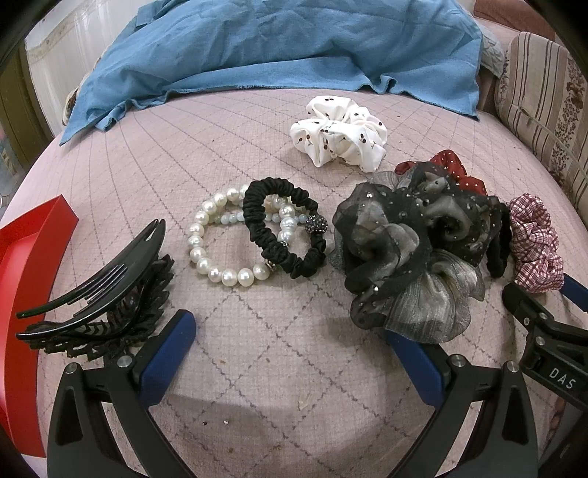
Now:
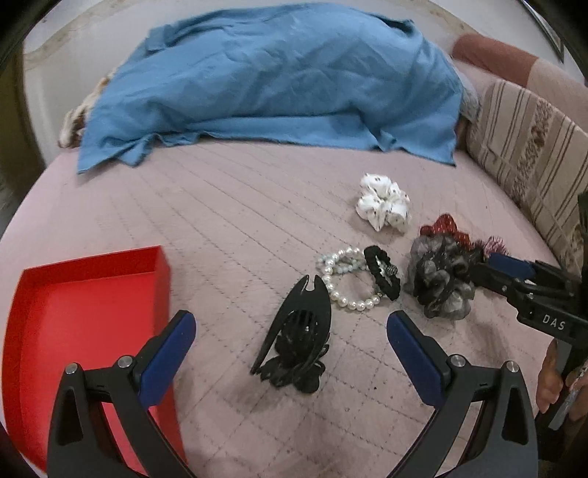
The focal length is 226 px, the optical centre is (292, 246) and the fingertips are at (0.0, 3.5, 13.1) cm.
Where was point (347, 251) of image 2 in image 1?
[242, 191]
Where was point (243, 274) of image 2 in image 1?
[120, 223]
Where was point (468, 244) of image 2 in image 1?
[480, 193]
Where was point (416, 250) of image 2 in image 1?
[358, 187]
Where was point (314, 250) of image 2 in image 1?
[208, 192]
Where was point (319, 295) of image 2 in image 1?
[147, 245]
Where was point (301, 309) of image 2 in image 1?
[123, 264]
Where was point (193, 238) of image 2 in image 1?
[105, 189]
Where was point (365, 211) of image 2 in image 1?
[298, 138]
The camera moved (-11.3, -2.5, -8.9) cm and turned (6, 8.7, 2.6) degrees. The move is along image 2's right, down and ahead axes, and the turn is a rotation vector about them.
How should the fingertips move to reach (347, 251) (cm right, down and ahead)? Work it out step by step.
In image 1: (242, 191)
Lens distortion: small
Corrected for the turn = (242, 191) rotated by (-6, -8.7, -2.6) degrees = (204, 217)
Shift in x = 204 − 347 = -143 px
Pixels from centre = 204 − 292 = -88 px
Depth = (focal length × move right − pixels from centre × move ahead) ÷ shift = (226 × (-11.3) − (-88) × (-8.9)) ÷ (-143) = (-2553.8 − 783.2) ÷ (-143) = -3337 ÷ (-143) = 23.3 cm
Right of the camera = (x − centre x) × depth ÷ focal length = (347 − 292) × 23.3 ÷ 226 = 5.7 cm
Down from the camera = (y − centre y) × depth ÷ focal length = (251 − 246) × 23.3 ÷ 226 = 0.5 cm
From the fingertips = (right, down, depth) − fingertips = (5.7, 0.5, 23.3) − (0.0, 3.5, 13.1) = (5.7, -3.0, 10.2) cm
Between the fingers? no
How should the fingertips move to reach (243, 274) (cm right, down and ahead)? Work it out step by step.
In image 1: (120, 223)
Lens distortion: too large to triangulate
Depth ≈ 21.2 cm
Right of the camera = (x − centre x) × depth ÷ focal length = (243 − 292) × 21.2 ÷ 226 = -4.6 cm
Down from the camera = (y − centre y) × depth ÷ focal length = (274 − 246) × 21.2 ÷ 226 = 2.6 cm
From the fingertips = (right, down, depth) − fingertips = (-4.6, 2.6, 21.2) − (0.0, 3.5, 13.1) = (-4.6, -0.9, 8.1) cm
Between the fingers? no
